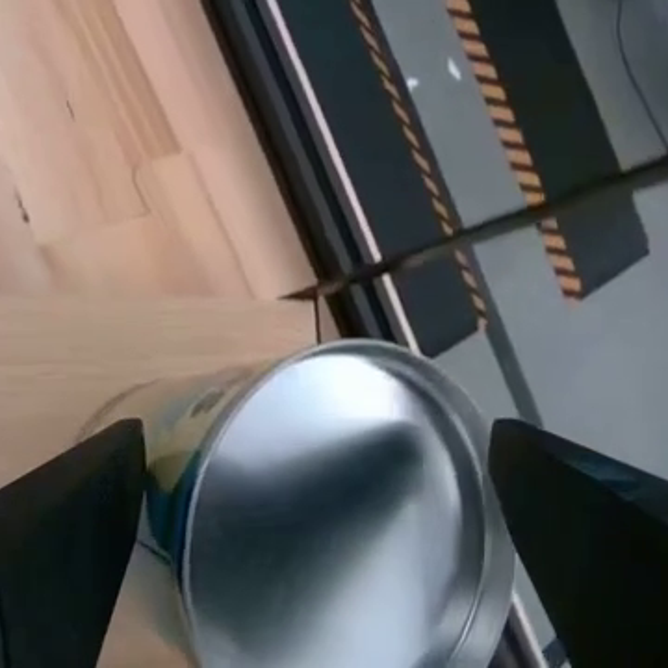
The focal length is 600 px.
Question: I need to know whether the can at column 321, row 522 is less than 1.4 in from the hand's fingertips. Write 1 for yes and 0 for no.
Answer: 1

